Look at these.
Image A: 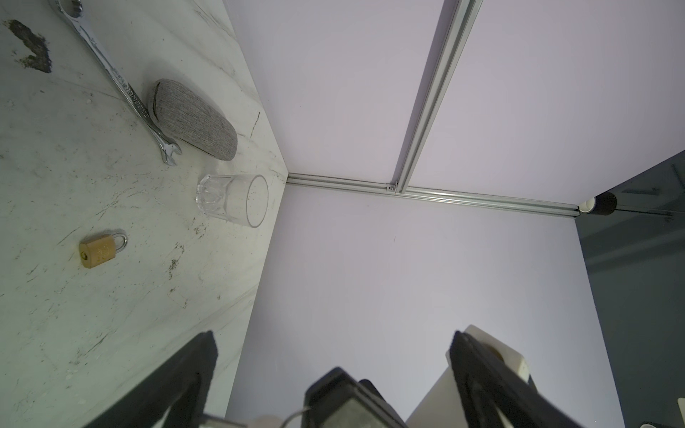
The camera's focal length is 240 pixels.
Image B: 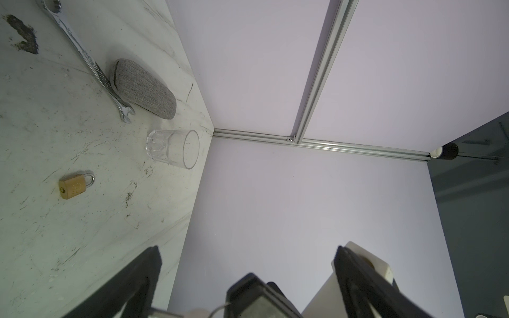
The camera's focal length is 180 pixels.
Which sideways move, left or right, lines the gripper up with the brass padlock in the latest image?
left
